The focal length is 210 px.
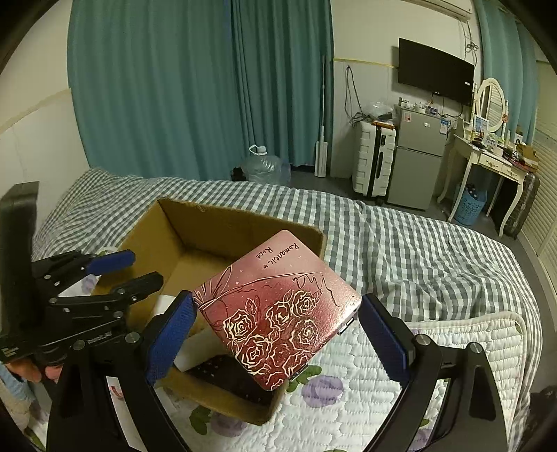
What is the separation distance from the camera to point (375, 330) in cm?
8.7

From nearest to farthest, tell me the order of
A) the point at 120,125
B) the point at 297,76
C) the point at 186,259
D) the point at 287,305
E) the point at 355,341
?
the point at 287,305 → the point at 355,341 → the point at 186,259 → the point at 120,125 → the point at 297,76

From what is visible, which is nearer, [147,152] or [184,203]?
[184,203]

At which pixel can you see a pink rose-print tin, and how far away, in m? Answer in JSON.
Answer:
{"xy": [279, 309], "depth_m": 0.103}

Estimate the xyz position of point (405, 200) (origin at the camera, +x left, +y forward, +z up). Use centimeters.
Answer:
(-104.8, 154.0, 27.3)

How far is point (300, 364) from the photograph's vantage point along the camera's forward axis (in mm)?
87

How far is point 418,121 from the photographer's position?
1140 mm

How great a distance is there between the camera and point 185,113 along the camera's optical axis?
1228 mm

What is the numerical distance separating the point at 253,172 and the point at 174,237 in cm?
128.5

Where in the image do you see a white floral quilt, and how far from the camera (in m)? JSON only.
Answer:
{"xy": [348, 393], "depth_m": 0.184}

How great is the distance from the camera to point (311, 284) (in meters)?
0.111

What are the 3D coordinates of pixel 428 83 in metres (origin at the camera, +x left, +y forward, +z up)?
(-1.235, 1.107, 1.238)

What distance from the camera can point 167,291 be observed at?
0.284 m

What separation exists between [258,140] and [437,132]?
1698 millimetres

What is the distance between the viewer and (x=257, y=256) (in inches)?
4.79

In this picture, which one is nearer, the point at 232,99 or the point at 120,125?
the point at 120,125

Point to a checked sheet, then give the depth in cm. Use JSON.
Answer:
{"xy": [400, 236], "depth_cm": 34.8}

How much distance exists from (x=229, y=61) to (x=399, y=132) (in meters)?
1.619

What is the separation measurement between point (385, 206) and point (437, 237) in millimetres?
1437

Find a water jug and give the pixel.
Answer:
[263, 167]

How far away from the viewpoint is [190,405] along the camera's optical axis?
181mm
